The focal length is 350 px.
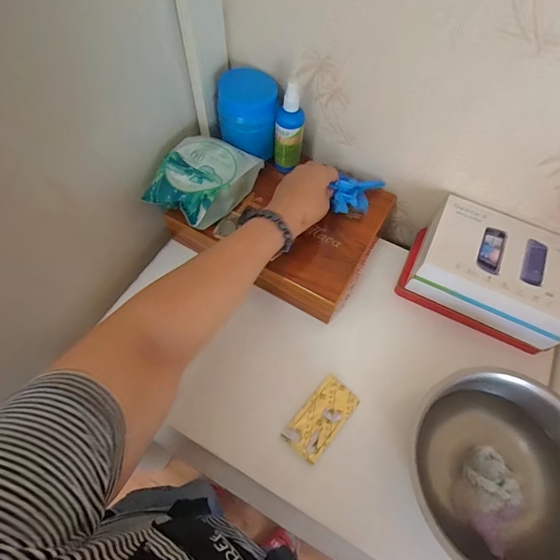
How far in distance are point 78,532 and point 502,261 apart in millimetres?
494

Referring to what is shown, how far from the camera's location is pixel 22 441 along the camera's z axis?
0.202 meters

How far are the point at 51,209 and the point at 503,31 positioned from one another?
0.456 meters

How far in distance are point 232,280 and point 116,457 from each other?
0.627 feet

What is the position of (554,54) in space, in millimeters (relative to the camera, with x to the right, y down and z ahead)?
(255, -209, 320)

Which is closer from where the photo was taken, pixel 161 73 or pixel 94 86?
pixel 94 86

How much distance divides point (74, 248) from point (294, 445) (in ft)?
1.128

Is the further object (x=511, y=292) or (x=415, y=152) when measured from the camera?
(x=415, y=152)

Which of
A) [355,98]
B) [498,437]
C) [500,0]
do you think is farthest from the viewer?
[355,98]

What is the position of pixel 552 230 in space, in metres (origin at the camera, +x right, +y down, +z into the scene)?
(0.360, -0.065, 0.456)

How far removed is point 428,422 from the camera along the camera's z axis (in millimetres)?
418

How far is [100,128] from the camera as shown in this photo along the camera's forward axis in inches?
13.63

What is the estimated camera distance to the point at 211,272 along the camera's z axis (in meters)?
0.361

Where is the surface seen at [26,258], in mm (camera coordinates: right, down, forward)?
(-235, -20, 320)

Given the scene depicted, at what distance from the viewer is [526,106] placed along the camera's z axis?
363 mm

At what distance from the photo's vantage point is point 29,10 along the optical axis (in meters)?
0.211

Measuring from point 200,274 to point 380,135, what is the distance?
32.0 cm

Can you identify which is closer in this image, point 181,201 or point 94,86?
point 94,86

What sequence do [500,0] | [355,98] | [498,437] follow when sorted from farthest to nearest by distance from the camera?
[355,98] > [498,437] > [500,0]

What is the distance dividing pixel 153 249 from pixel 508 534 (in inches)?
23.55

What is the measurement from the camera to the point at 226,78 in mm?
468

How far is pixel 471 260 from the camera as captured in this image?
0.432 meters

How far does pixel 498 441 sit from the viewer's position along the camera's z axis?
1.314ft
